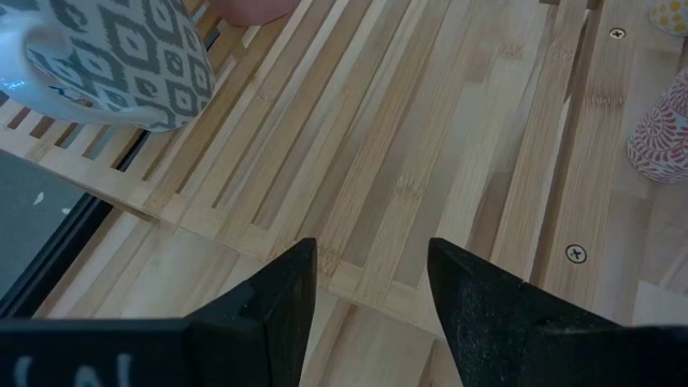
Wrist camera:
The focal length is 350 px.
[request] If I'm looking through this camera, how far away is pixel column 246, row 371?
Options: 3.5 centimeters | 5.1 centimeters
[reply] 5.1 centimeters
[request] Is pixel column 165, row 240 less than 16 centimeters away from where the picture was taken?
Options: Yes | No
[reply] No
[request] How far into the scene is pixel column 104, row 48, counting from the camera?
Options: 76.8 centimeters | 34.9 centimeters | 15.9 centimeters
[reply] 15.9 centimeters
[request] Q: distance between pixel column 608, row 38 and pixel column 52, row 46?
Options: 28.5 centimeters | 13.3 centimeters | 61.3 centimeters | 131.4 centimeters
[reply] 28.5 centimeters
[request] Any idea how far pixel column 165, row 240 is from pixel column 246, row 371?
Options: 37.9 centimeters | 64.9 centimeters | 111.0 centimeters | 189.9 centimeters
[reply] 37.9 centimeters
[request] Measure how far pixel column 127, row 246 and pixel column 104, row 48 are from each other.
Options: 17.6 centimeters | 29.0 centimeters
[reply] 29.0 centimeters
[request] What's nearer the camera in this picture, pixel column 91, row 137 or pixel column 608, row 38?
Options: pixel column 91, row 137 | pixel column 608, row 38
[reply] pixel column 608, row 38
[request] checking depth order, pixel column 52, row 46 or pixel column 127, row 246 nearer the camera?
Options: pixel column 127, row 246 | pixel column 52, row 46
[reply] pixel column 52, row 46
